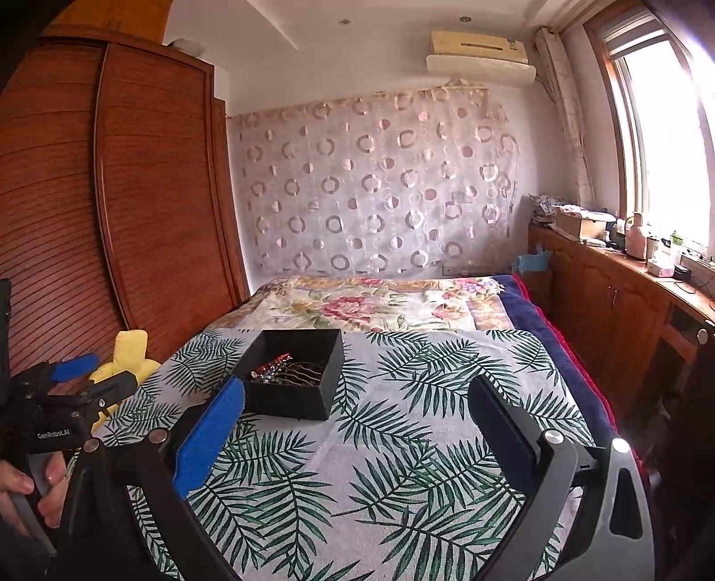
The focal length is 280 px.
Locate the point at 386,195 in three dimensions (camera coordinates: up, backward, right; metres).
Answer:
(0.819, -2.007, 0.237)

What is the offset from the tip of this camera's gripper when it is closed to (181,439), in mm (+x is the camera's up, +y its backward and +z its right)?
(-5, 66, -54)

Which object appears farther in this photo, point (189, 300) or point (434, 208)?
point (434, 208)

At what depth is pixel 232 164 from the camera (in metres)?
2.051

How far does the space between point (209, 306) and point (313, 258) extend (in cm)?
118.6

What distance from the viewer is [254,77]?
5.612 ft

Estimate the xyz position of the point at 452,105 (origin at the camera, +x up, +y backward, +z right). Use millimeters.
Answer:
(1503, -1609, 736)

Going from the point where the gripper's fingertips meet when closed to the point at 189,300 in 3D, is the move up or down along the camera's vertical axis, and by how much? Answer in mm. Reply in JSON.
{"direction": "up", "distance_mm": 43}

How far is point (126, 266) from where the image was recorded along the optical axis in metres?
0.733

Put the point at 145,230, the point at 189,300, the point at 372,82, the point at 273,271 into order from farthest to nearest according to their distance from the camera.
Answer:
the point at 273,271, the point at 372,82, the point at 189,300, the point at 145,230

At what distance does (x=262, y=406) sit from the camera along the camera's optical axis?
12.28 inches

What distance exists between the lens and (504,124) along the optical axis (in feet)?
5.184

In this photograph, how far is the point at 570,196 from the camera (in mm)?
1511

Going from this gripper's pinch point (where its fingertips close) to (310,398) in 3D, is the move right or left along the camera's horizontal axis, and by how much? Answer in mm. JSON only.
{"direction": "left", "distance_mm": 52}

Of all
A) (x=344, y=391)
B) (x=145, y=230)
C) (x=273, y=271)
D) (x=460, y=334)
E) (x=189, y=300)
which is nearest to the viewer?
(x=344, y=391)

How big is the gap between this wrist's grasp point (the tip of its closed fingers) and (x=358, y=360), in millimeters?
292

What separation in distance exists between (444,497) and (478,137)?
2.226 m

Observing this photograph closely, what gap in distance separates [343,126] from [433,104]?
2.391ft

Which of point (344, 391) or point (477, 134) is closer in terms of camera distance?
point (344, 391)

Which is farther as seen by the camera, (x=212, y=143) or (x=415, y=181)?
(x=415, y=181)

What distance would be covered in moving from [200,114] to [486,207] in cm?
202.4

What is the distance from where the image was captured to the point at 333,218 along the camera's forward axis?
2140 millimetres

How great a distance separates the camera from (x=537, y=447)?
0.190 feet

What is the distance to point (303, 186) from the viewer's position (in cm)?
206.7

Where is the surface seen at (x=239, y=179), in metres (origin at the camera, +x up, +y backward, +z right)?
(1.080, -2.104, -1.032)

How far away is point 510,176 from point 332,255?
1.611 metres

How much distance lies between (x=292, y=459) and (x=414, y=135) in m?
2.147
